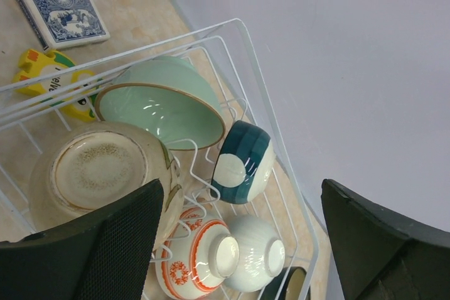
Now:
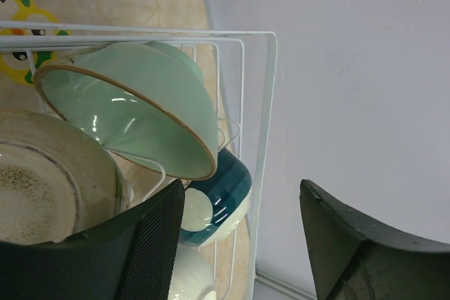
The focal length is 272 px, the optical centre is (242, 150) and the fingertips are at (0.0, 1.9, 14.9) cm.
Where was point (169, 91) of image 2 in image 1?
[171, 79]
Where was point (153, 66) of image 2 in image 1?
[157, 69]
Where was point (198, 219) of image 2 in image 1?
[236, 175]
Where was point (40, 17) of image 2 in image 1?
[84, 75]
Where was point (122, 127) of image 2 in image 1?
[156, 127]
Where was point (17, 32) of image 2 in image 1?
[76, 88]
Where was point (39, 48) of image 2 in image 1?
[90, 92]
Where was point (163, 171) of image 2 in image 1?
[194, 143]
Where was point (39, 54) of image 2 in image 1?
[91, 97]
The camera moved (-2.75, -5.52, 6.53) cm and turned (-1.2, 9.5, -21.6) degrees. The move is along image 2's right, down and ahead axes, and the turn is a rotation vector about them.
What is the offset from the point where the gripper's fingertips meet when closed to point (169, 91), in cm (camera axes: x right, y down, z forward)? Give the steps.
In image 1: (171, 79)
Lens distortion: small
With the camera's turn undone = (171, 79) rotated by (1.2, -9.5, 21.6) degrees = (156, 38)
Shift in y = 38 - 91 = -53 px
Pixels from centre = 38 - 150 = -112 px
Depth = (focal length * move down - pixels from centre * move ahead) / shift = (272 * (-5.52) - (-112) * 6.53) / (-53) = (-1501.44 - (-731.36)) / (-53) = -770.08 / (-53) = 14.5 cm
Right of the camera = (x - centre x) * depth / focal length = (169 - 242) * 14.5 / 272 = -3.9 cm
Down from the camera = (y - centre y) * depth / focal length = (91 - 150) * 14.5 / 272 = -3.1 cm
Offset = (right, down, depth) - fingertips = (-3.9, -3.1, 14.5) - (0.0, 1.9, 14.9) = (-3.9, -5.0, -0.4) cm
If I closed now, would that point be between the fingertips? no
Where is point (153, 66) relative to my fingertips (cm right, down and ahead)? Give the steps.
In image 1: (157, 69)
Lens distortion: small
With the camera's turn undone = (157, 69) rotated by (1.2, -9.5, 21.6) degrees = (145, 22)
Shift in y = 22 - 66 = -44 px
Pixels from centre = 22 - 150 = -128 px
Depth = (focal length * move down - pixels from centre * move ahead) / shift = (272 * (-5.52) - (-128) * 6.53) / (-44) = (-1501.44 - (-835.84)) / (-44) = -665.6 / (-44) = 15.1 cm
Right of the camera = (x - centre x) * depth / focal length = (153 - 242) * 15.1 / 272 = -4.9 cm
Down from the camera = (y - centre y) * depth / focal length = (66 - 150) * 15.1 / 272 = -4.7 cm
Offset = (right, down, depth) - fingertips = (-4.9, -4.7, 15.1) - (0.0, 1.9, 14.9) = (-4.9, -6.6, 0.2) cm
If I closed now, would that point be between the fingertips? no
